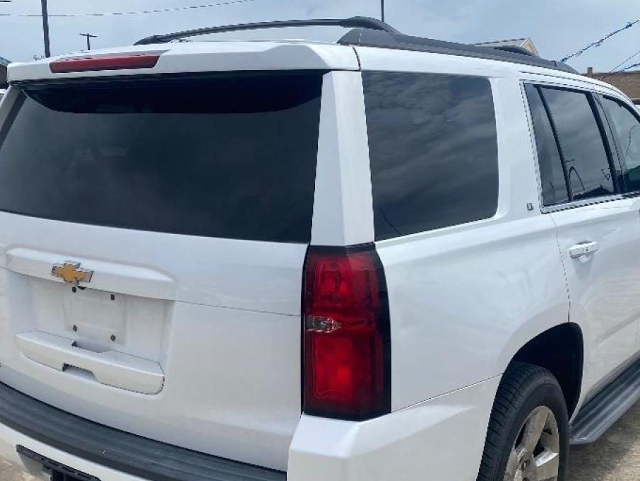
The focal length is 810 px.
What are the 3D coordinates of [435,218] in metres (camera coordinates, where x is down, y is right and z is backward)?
(-0.06, 0.34, -2.43)

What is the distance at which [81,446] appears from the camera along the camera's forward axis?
8.12 ft

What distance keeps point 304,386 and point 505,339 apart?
2.43 ft

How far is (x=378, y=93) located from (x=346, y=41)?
7.2 inches

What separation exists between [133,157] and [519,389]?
1446mm

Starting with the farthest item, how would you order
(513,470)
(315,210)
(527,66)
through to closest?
(527,66)
(513,470)
(315,210)

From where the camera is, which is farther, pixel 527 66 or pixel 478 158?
pixel 527 66

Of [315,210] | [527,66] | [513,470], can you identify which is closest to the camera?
[315,210]

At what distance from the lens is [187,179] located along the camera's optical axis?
7.83 ft

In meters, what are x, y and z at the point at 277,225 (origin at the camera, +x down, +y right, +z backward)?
(-0.04, -0.11, -2.20)

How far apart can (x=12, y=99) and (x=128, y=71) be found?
0.79 m

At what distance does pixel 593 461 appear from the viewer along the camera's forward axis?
398cm

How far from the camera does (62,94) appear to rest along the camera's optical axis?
2.85 meters

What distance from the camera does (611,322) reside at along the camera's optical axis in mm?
3475

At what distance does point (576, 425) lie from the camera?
3.45 m

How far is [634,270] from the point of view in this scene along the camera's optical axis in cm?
370

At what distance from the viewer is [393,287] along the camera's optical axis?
2152 millimetres

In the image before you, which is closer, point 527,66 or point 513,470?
point 513,470

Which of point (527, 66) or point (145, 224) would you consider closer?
point (145, 224)

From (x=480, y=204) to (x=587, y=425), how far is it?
136 centimetres

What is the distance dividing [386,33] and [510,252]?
823 millimetres

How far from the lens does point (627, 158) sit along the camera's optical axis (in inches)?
158

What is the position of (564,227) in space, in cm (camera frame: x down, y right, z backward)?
(-5, 92, -306)
